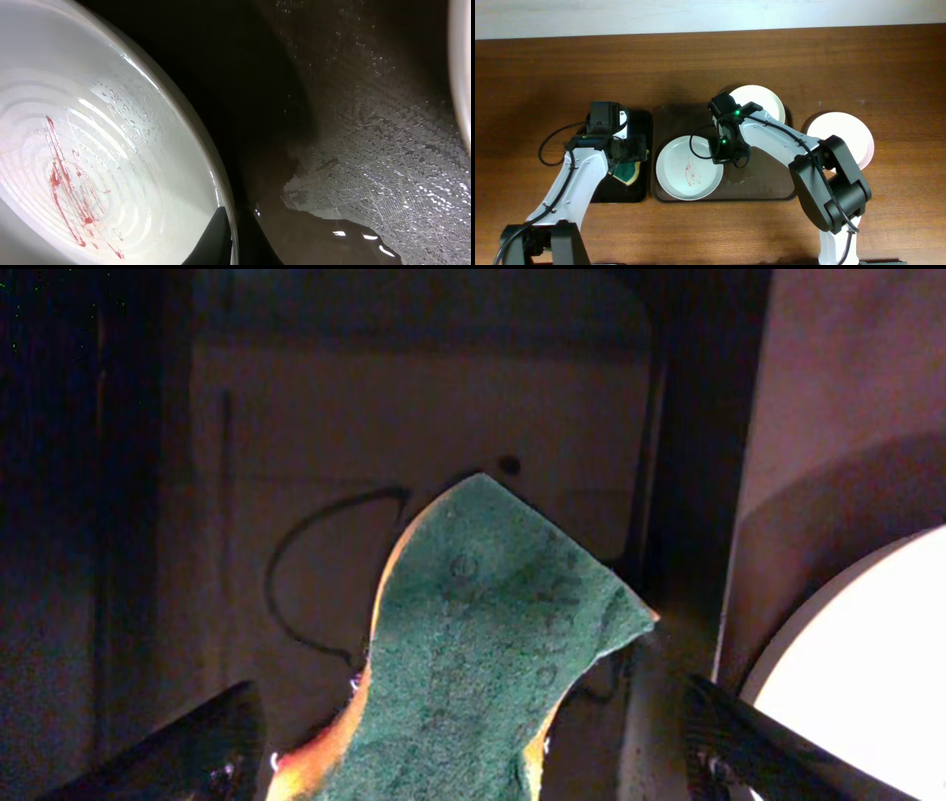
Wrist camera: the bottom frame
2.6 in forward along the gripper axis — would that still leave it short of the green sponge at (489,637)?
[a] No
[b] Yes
[a] No
